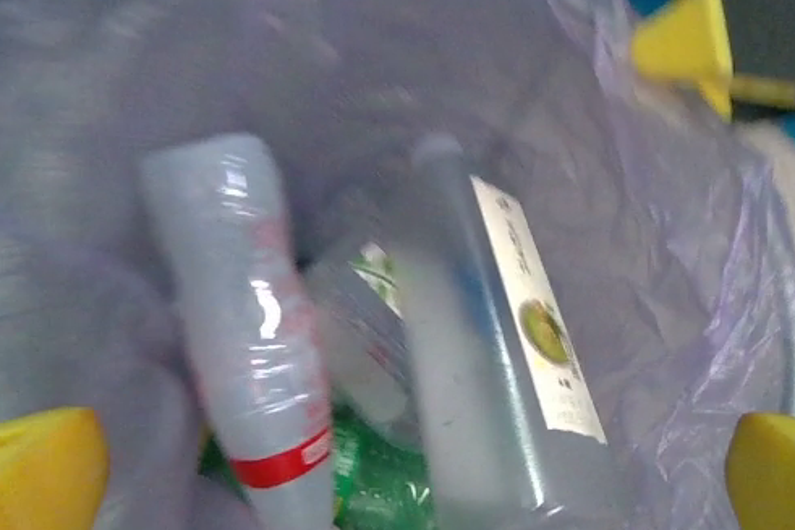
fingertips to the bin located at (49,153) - 15.3 centimetres.
